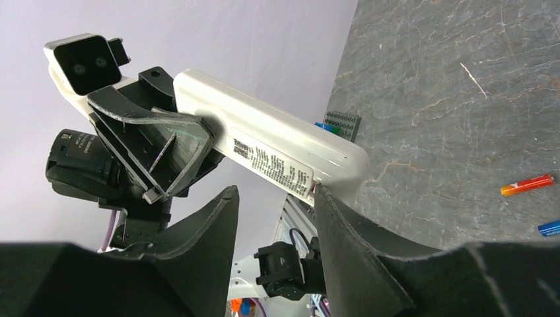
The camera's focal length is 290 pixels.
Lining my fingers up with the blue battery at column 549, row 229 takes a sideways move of 243 mm right.
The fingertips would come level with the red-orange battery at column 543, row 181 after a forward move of 69 mm.
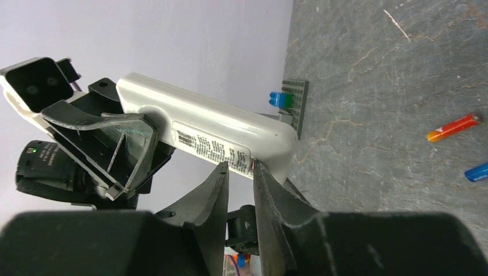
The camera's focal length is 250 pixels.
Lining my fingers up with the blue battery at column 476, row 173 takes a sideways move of 191 mm right.
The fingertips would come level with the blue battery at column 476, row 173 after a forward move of 23 mm.
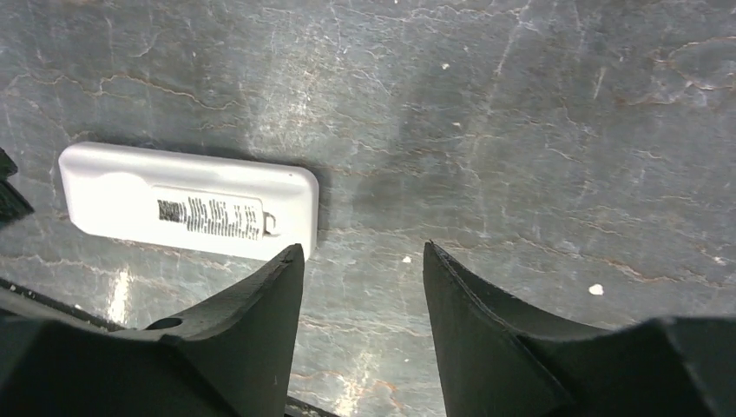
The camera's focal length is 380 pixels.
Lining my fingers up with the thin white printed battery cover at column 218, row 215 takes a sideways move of 69 mm left.
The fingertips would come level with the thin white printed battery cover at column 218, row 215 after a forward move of 30 mm.
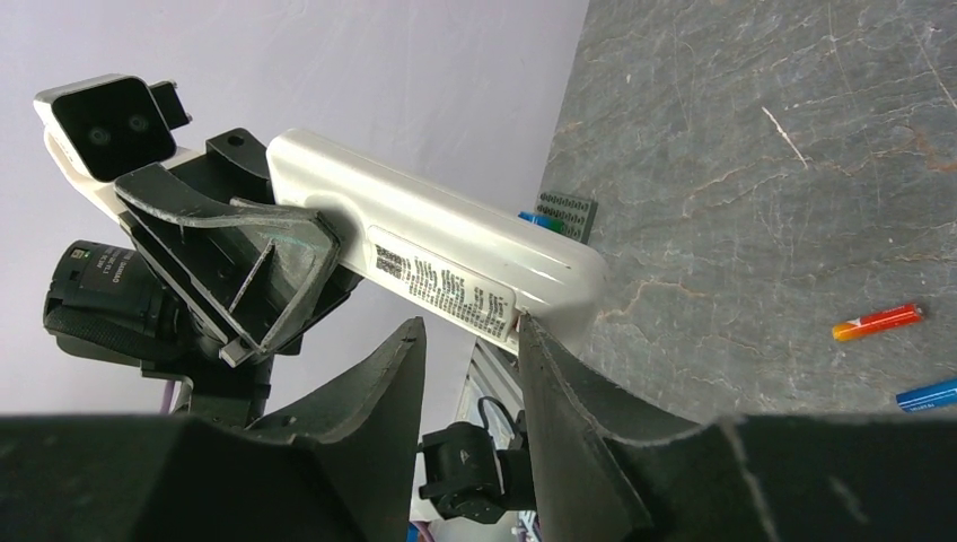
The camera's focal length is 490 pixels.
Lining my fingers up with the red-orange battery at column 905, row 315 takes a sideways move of 229 mm right.
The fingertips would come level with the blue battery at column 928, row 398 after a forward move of 23 mm.
